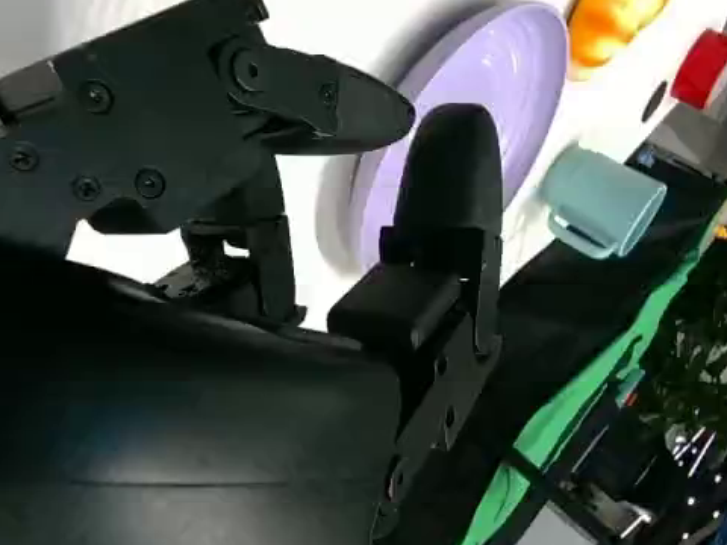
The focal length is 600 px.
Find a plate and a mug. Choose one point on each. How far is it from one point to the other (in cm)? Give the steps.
Plate: at (502, 61), depth ~ 35.3 cm
Mug: at (602, 202), depth ~ 53.9 cm
Difference in the image plane ~ 13.9 cm
Depth difference = 53.9 - 35.3 = 18.6 cm
Straight-line distance = sqrt(difference in the image plane**2 + depth difference**2) = sqrt(13.9**2 + 18.6**2) = 23.2 cm
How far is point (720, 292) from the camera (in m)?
4.01
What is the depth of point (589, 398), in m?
1.09
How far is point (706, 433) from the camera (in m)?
4.15
